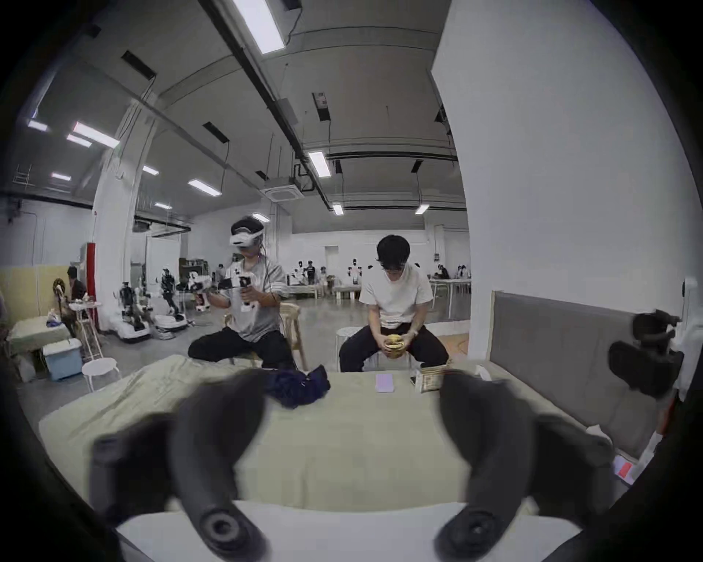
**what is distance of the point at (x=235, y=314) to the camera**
47.8 in

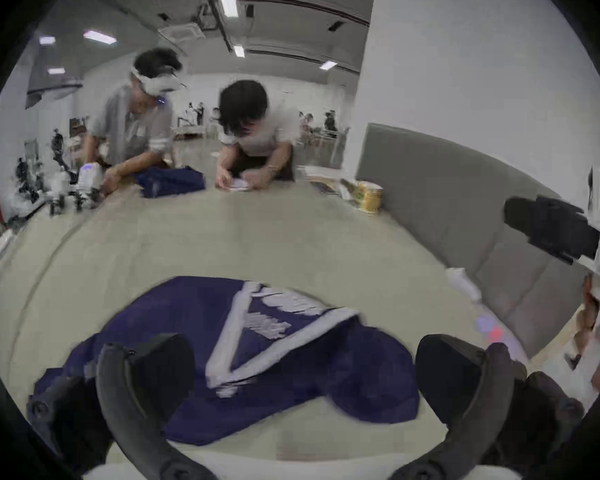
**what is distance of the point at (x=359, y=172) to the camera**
40.1 in

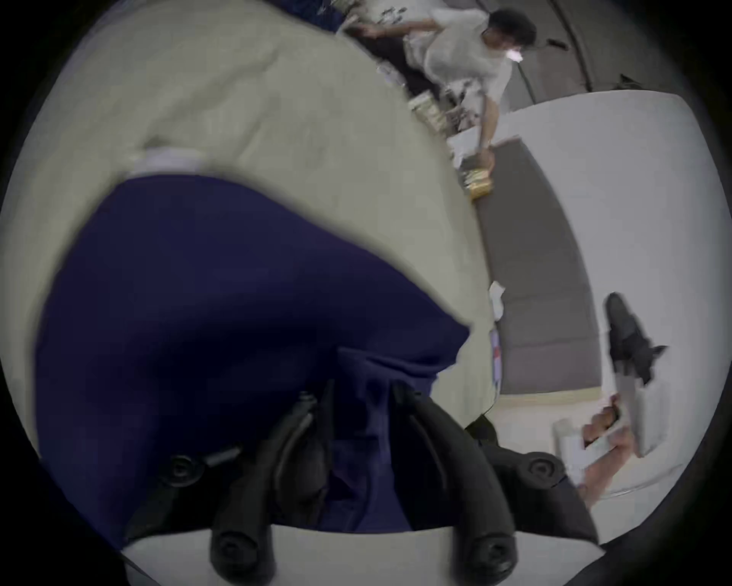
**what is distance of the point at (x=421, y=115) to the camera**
22.7 in

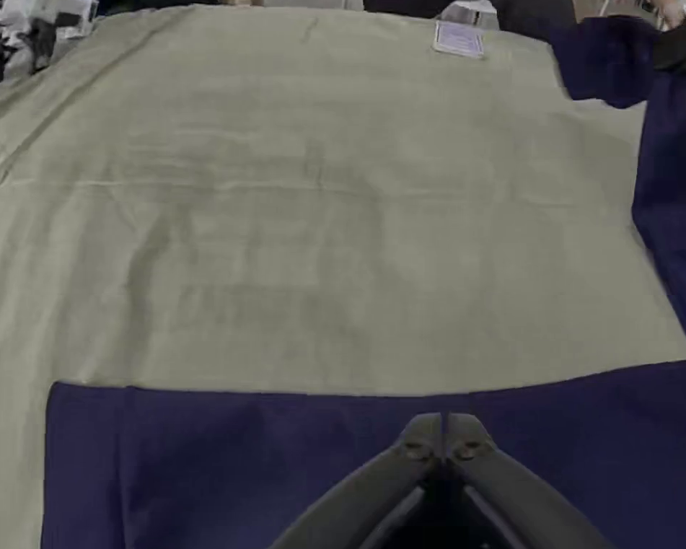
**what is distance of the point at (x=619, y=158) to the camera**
14.0 in

